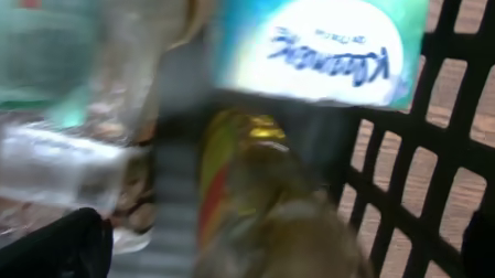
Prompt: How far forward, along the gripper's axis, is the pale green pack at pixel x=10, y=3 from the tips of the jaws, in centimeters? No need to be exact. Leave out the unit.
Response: 5

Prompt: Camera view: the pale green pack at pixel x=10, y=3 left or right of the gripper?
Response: left

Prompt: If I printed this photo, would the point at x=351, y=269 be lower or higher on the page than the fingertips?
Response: lower

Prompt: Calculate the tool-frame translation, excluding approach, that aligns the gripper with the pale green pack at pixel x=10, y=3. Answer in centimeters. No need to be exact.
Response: 9 left; 5 up

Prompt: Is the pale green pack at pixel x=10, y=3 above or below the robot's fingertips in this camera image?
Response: above

